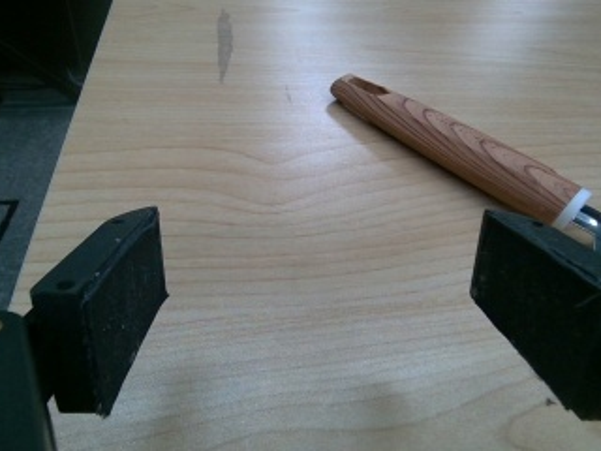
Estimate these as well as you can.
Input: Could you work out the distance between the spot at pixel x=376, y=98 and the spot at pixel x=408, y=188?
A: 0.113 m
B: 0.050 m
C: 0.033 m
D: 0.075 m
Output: B
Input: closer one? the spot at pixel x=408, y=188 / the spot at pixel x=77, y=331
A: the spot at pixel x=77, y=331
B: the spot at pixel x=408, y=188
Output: A
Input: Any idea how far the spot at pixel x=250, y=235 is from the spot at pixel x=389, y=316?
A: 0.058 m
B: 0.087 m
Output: A
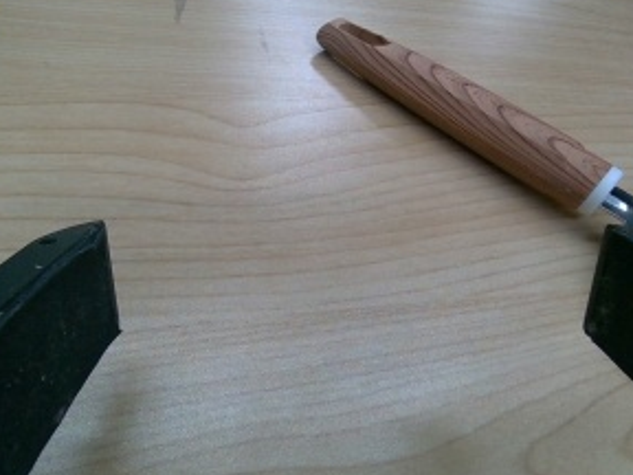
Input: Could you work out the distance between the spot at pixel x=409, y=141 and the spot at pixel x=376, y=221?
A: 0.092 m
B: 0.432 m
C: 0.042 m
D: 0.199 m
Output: C
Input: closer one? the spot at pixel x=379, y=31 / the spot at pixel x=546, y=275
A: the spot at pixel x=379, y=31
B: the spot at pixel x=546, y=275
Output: B
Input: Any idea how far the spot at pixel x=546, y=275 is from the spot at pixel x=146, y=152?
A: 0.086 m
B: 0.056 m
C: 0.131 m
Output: C
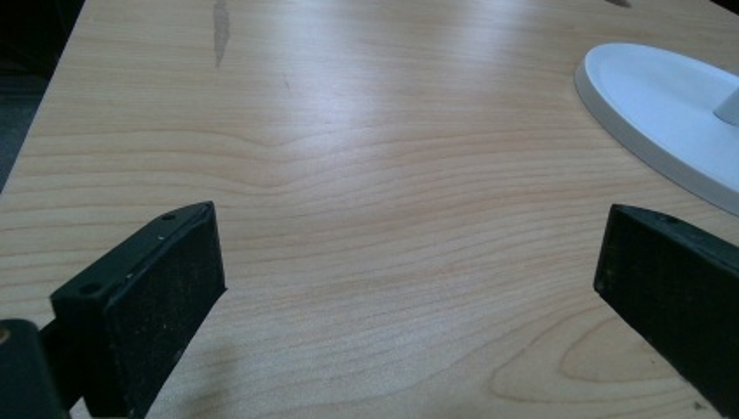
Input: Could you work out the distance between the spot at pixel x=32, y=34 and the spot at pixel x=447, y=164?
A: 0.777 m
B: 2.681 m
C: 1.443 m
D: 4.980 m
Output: C
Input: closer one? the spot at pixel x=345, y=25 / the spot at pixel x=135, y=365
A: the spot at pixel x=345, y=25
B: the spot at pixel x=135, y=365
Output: B
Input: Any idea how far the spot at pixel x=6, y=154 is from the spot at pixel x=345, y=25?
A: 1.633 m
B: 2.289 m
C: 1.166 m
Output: C
